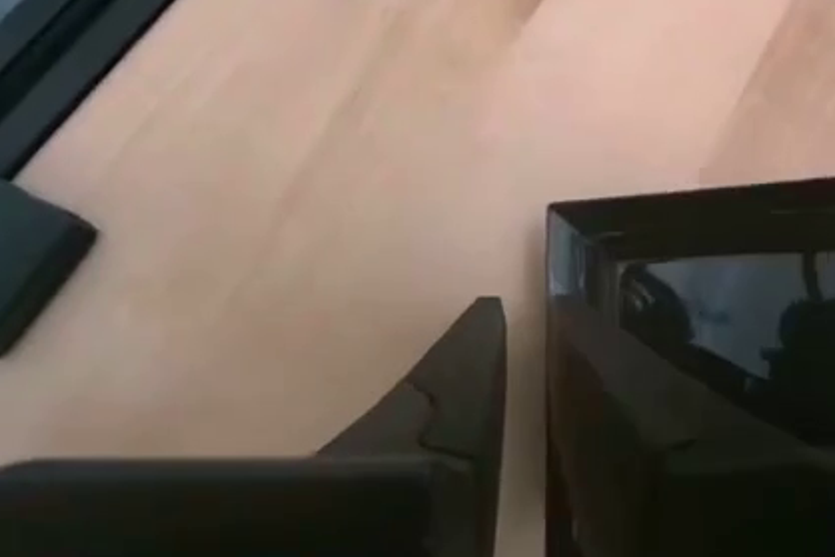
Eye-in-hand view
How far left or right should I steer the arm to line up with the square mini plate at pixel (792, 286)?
right 4.1 cm
